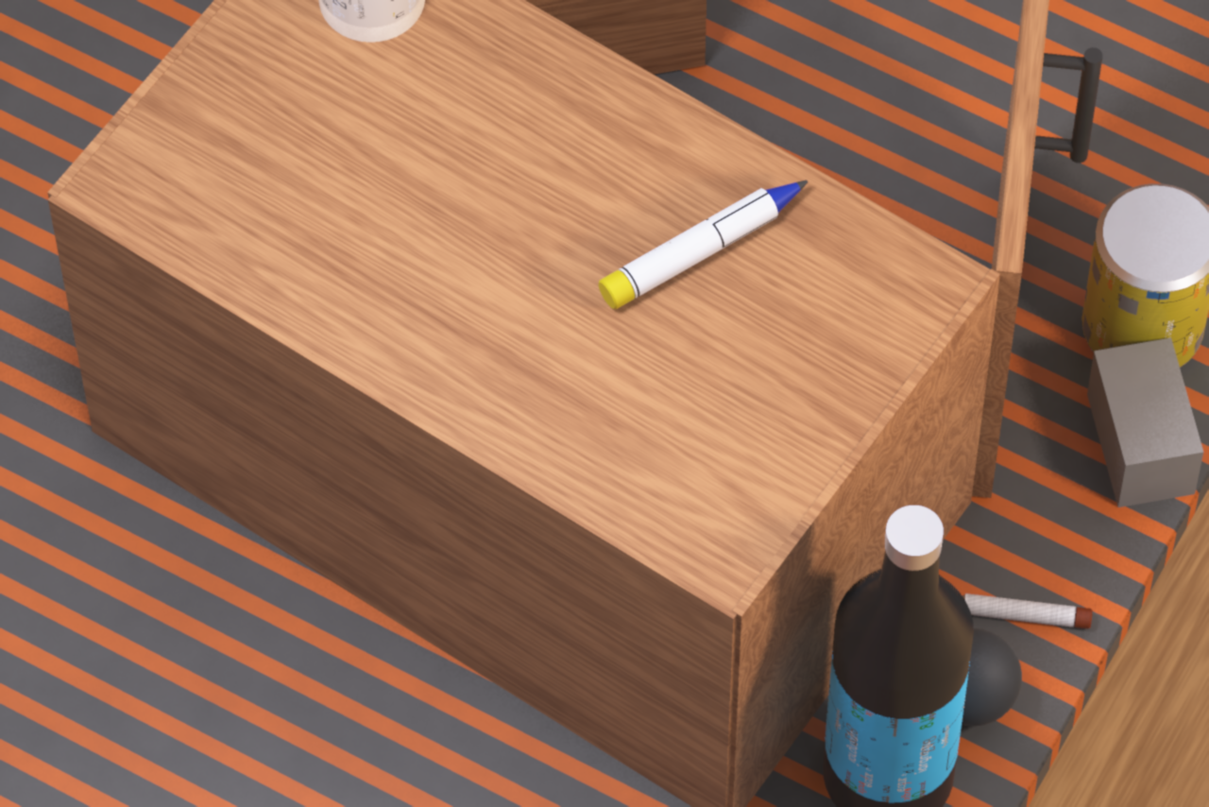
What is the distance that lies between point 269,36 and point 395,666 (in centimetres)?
38.2

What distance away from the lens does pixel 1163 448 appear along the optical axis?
2969 millimetres

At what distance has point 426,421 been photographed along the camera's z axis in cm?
273.5

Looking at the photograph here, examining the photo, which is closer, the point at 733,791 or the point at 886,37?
the point at 733,791

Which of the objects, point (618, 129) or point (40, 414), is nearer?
point (618, 129)

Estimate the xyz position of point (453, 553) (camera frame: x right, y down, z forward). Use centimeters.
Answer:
(-8.5, 8.4, 284.1)

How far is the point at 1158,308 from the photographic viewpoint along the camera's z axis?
297.7 centimetres

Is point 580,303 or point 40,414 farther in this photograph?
point 40,414

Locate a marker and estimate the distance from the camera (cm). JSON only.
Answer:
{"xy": [1029, 611], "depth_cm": 296.4}

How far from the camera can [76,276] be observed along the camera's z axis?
286.4cm

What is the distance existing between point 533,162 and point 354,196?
0.101m

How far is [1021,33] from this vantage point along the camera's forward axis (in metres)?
2.855

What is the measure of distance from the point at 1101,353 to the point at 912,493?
19.4 centimetres

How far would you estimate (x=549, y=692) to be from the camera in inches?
114.74

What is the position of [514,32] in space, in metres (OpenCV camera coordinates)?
(-0.051, -0.209, 2.856)

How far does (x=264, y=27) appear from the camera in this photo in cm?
285.8

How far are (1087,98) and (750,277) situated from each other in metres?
0.302

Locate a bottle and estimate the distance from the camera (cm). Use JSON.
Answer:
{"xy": [898, 676], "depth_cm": 274.0}

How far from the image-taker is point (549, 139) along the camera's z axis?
9.257 feet
